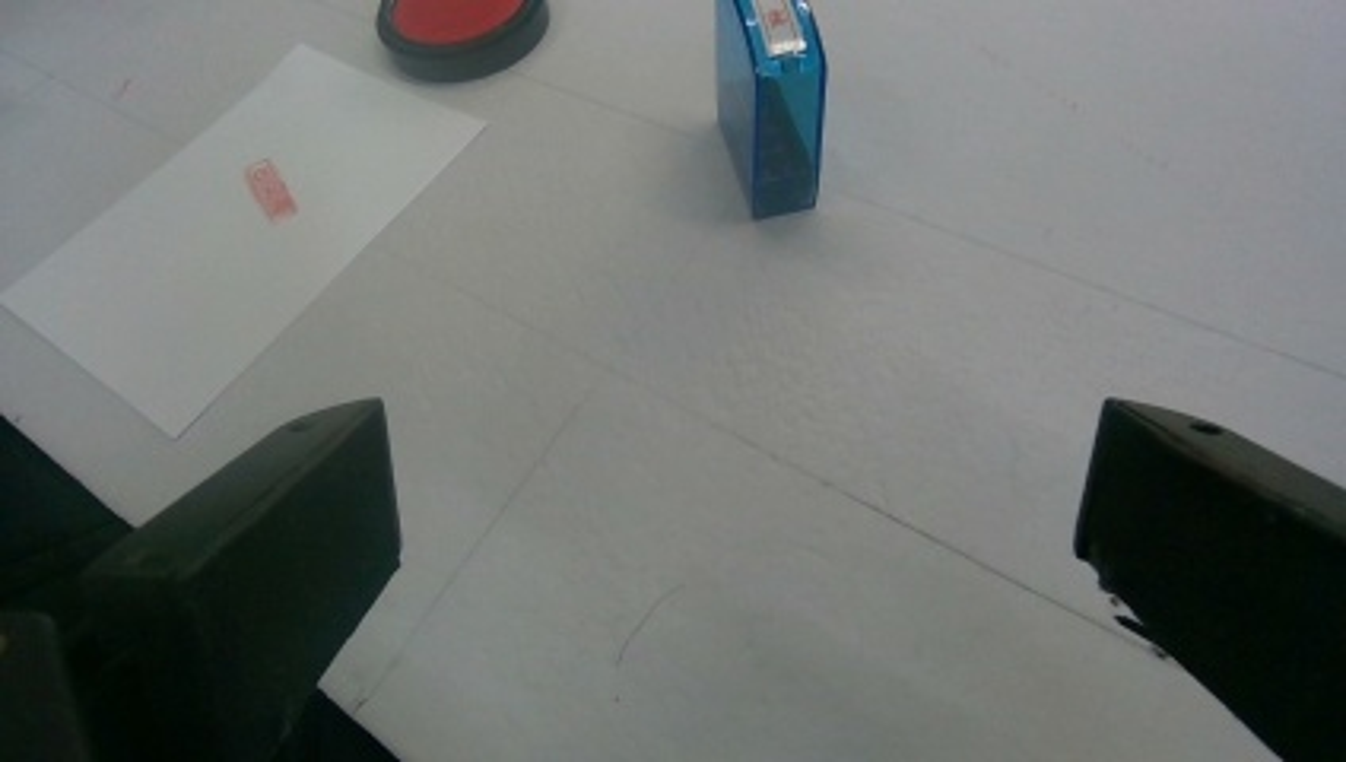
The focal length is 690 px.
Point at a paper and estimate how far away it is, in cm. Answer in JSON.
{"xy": [169, 293], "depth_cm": 23.4}
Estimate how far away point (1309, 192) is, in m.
0.206
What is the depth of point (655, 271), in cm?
21.7
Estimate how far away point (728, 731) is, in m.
0.156
